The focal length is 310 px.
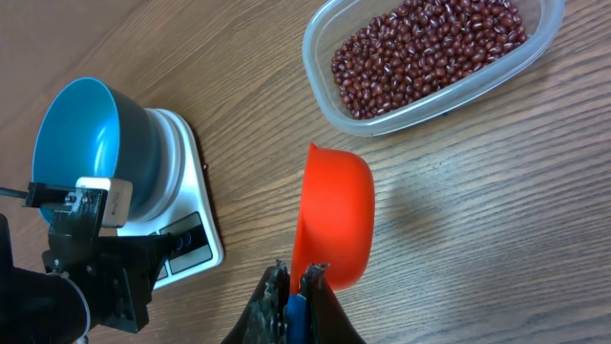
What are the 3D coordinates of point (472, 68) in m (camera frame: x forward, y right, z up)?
(0.212, 0.116, 0.070)

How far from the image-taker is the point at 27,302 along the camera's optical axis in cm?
19.9

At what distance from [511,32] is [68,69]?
0.688m

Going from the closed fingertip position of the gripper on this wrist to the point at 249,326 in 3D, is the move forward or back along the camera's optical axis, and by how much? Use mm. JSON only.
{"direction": "back", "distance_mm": 35}

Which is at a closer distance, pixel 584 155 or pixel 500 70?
pixel 500 70

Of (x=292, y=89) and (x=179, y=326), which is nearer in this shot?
(x=292, y=89)

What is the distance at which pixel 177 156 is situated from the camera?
354mm

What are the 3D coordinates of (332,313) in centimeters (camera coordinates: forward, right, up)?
(6.5, 0.6, -3.0)

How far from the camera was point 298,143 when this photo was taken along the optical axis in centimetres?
32.2

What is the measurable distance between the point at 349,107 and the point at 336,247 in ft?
0.524

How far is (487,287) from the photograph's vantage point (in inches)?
9.05

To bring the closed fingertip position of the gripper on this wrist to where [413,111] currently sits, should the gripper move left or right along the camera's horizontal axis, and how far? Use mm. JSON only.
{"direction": "right", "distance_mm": 73}

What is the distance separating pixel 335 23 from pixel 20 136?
713 millimetres

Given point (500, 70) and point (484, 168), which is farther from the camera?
point (484, 168)

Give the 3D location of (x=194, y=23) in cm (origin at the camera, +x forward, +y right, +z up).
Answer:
(42.4, -15.0, 20.2)

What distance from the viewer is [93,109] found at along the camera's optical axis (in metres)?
0.373

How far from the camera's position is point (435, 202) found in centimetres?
25.4

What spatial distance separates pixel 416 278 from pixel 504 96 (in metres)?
0.161

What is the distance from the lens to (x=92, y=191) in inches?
9.76

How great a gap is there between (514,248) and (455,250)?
1.54 inches

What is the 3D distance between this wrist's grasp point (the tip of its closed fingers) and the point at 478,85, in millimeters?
169

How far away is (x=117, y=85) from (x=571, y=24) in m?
0.559

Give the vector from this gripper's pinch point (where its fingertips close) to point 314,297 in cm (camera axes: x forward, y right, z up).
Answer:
(-2.3, 0.3, 0.5)

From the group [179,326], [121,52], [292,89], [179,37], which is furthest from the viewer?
[121,52]

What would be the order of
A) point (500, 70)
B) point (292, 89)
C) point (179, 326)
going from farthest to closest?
1. point (179, 326)
2. point (292, 89)
3. point (500, 70)

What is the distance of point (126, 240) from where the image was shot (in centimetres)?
28.9

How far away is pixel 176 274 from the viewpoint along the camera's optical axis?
0.356m
